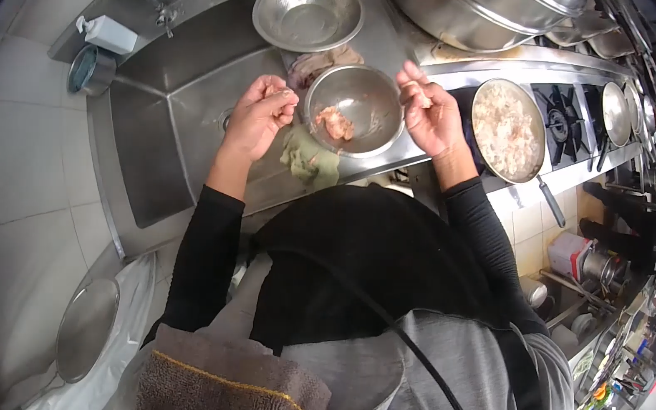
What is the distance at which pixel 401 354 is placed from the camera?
157 millimetres

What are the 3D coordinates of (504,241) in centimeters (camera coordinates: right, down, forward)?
(27.0, 5.0, 32.3)

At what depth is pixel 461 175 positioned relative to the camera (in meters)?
0.35

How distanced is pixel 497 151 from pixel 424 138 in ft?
1.17

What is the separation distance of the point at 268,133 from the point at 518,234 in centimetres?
170.7

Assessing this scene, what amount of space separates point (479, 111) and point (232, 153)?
22.61 inches

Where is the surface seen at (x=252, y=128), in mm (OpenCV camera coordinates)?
(-104, -107, 333)

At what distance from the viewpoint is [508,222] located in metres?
1.37

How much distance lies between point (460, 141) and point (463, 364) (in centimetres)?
30.5

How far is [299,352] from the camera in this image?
0.534 feet

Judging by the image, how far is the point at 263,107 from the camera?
1.092 feet

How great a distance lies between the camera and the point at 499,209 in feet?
4.61

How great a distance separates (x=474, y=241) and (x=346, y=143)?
1.060 feet

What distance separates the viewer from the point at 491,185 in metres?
0.61

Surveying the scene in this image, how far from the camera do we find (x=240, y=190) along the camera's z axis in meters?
0.37

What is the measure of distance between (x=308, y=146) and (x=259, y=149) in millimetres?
130

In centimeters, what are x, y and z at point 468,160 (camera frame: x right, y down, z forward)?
(21.0, -7.1, 34.3)

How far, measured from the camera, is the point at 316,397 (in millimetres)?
119
